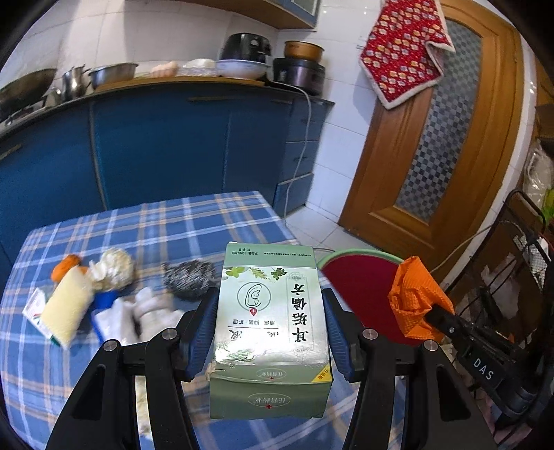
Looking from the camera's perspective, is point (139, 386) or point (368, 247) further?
point (368, 247)

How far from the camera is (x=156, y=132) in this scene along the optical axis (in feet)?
1.626

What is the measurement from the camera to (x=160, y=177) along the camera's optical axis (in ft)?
1.934

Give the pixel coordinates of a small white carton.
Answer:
[34, 306]

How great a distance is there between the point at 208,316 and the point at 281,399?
0.051m

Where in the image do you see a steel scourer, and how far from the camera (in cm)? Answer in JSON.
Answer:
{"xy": [187, 279], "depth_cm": 21.8}

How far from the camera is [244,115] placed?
719 millimetres

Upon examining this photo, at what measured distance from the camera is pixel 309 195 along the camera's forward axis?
60.11 inches

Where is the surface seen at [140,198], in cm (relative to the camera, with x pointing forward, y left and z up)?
(56.4, 40.9, 11.9)

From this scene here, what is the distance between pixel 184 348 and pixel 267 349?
3.8 cm

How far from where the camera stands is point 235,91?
62.0 cm

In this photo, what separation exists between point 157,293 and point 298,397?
0.713ft

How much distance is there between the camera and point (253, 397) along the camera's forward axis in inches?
2.92

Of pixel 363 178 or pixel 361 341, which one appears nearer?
pixel 361 341

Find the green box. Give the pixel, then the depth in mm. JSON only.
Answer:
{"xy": [268, 318], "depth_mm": 97}

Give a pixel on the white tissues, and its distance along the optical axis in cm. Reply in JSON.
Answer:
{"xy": [139, 317], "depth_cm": 16.2}

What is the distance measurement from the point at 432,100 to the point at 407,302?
46.75 inches

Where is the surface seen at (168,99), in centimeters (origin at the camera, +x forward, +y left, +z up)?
(46.0, 29.5, 38.8)

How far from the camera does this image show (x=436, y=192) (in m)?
0.932

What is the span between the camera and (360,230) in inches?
51.95

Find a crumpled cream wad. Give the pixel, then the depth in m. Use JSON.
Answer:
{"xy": [112, 268], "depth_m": 0.193}

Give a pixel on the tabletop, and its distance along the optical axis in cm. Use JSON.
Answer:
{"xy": [145, 224], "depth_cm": 32.4}
